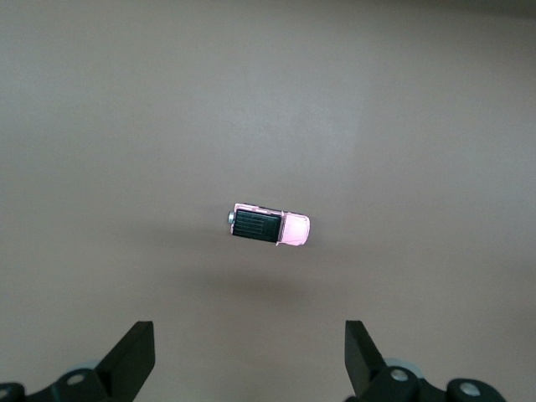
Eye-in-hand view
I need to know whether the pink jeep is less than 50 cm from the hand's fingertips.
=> Yes
